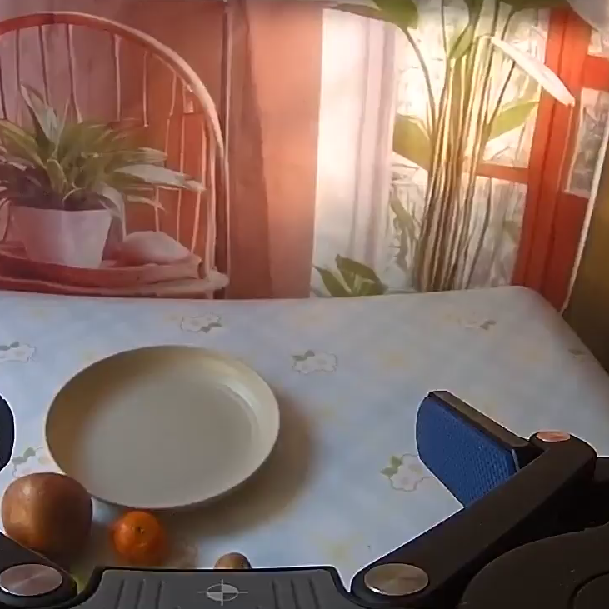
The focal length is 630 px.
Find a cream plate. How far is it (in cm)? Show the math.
Pixel: (152, 426)
Opposite edges: (45, 427), (277, 427)
Span in pixels = 277 - 45 = 232 px
True span ≈ 19.5 cm
Distance from the camera = focal length * true span / span in pixels = 630 * 19.5 / 232 = 53.0 cm
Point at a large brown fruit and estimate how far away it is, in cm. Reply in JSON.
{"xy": [46, 509], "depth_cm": 38.3}
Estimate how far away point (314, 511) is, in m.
0.441
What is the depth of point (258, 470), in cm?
48.1
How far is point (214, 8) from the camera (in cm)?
65.5
